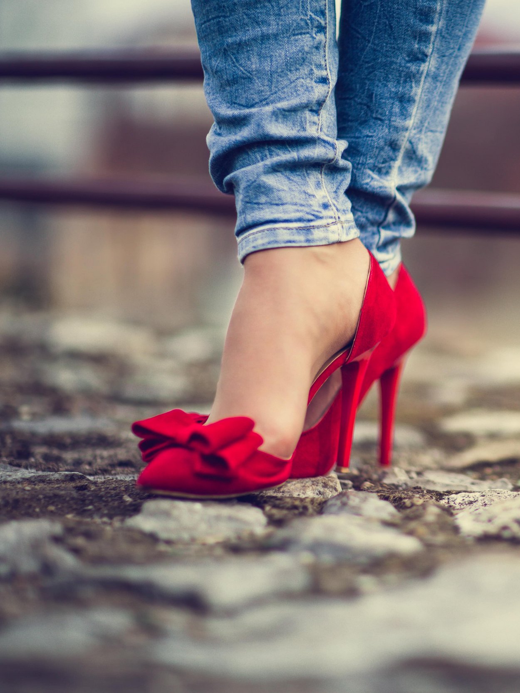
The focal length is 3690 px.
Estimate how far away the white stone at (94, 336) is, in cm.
376.6
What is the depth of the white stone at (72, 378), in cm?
329.6
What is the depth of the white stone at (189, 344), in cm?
381.2
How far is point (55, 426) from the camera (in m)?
3.050
